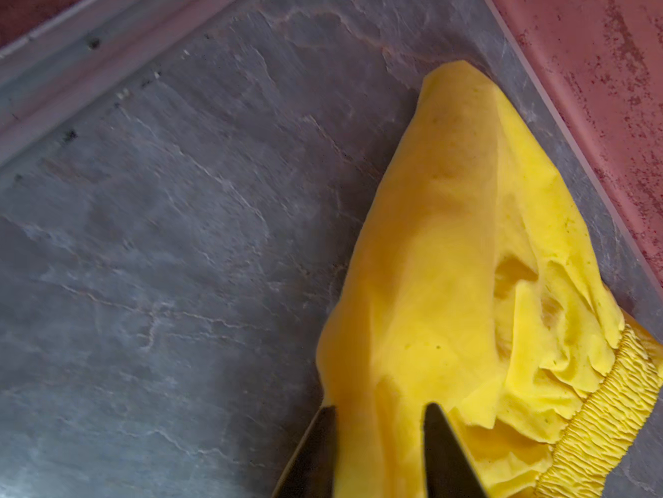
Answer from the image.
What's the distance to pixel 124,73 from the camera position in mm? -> 173
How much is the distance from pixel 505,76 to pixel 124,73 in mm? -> 236
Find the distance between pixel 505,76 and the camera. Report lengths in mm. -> 229
